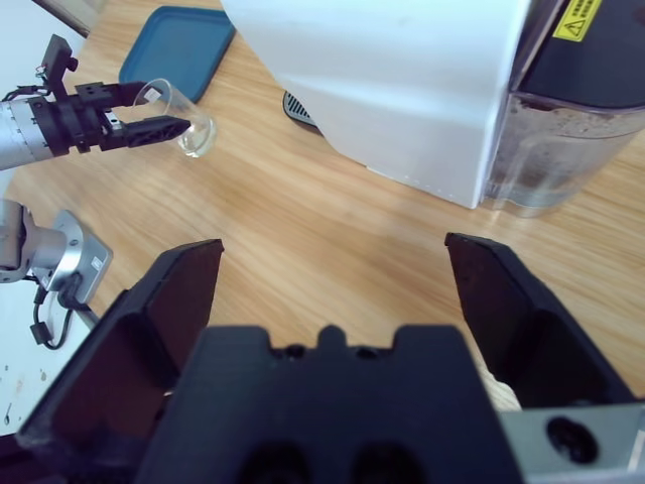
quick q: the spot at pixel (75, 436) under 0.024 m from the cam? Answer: no
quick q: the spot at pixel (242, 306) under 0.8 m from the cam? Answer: yes
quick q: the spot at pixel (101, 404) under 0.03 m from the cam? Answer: no
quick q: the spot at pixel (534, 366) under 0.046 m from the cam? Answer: no
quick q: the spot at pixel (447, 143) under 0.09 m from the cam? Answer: no
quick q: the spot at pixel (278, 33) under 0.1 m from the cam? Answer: no
